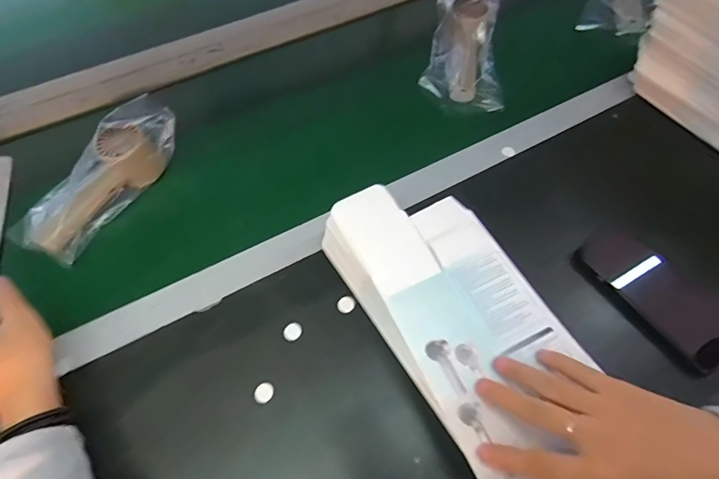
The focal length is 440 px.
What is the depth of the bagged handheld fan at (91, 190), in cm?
49.0
